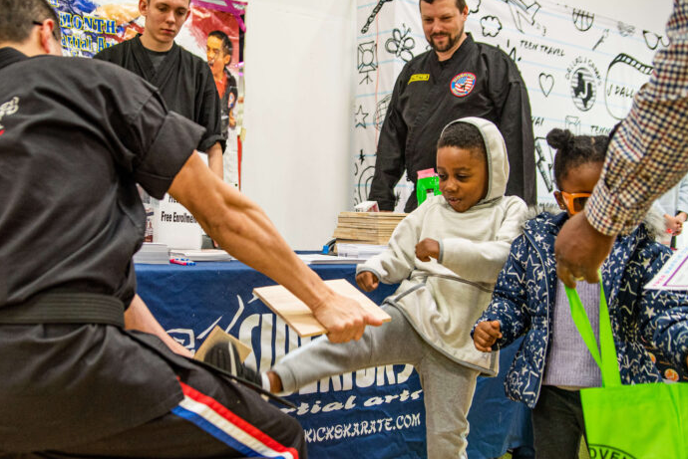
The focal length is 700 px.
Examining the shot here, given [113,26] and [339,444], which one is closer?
[339,444]

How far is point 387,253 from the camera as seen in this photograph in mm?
2354

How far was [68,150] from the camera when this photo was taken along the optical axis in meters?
1.16

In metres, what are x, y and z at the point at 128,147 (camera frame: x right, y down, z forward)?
(-0.39, -0.15, 1.26)

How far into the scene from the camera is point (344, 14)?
468 cm

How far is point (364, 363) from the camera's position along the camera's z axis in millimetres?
2179

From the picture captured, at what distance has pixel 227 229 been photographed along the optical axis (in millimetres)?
1377

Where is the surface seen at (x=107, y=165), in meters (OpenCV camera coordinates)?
(-0.42, -0.11, 1.21)

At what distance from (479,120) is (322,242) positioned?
245 cm

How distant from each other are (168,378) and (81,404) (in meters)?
0.15

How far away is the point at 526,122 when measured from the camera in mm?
3290

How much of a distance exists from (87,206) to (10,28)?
45cm

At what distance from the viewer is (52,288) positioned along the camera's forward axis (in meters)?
1.10

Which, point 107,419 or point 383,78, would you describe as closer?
point 107,419

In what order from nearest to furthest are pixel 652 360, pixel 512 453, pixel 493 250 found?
pixel 652 360, pixel 493 250, pixel 512 453

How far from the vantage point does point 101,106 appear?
1200 mm

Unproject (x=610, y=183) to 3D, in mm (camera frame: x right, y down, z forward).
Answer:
(447, -77, 1217)

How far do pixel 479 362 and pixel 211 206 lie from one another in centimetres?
116

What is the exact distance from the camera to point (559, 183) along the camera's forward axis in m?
2.01

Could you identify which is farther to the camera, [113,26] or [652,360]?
[113,26]

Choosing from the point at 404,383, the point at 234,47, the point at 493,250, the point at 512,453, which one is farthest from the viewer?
the point at 234,47

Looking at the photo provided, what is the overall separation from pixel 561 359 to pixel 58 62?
1.39 metres

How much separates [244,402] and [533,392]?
34.1 inches
